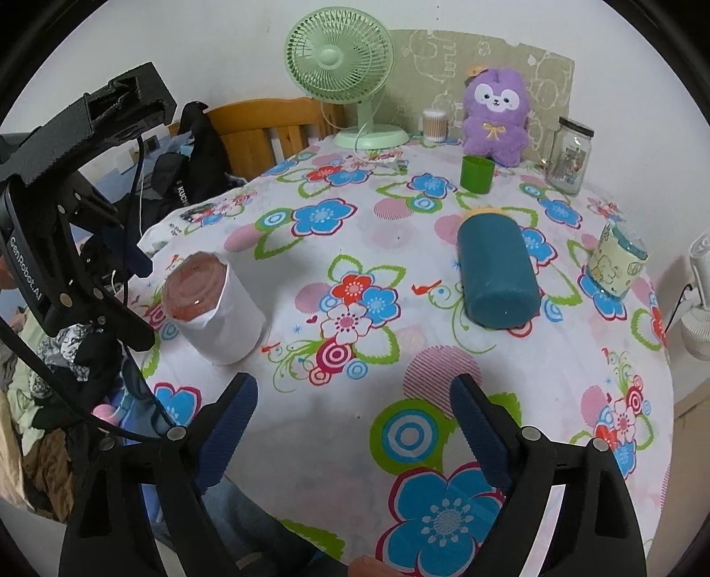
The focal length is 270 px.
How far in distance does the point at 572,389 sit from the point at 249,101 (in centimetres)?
102.8

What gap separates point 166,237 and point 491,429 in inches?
25.67

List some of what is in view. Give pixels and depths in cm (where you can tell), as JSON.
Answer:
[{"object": "small cartoon cup", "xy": [614, 264]}, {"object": "green cup", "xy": [477, 173], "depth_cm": 33.6}, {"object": "teal bottle", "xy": [495, 266], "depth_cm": 19.0}, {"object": "glass jar", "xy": [570, 155]}, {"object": "purple plush toy", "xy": [497, 112], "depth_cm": 37.1}, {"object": "green fan", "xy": [338, 56]}]

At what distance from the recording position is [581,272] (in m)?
0.240

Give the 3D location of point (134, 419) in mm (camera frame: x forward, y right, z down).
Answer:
(454, -526, 280)

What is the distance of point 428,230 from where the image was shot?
0.304 meters

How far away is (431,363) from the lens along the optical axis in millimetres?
198

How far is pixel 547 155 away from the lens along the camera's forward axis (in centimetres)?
43.0

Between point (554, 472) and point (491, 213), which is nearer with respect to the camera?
point (554, 472)

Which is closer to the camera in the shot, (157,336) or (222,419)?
(222,419)

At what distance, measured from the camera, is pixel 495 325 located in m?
0.202

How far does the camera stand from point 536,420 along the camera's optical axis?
0.506 ft

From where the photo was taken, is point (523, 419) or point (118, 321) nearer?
point (118, 321)

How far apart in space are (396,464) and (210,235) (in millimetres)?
372

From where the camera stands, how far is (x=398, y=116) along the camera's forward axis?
565mm

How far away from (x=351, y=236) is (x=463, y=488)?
0.889ft

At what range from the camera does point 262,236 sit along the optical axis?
0.331m

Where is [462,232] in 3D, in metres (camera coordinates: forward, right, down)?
(0.239, 0.103, -0.067)
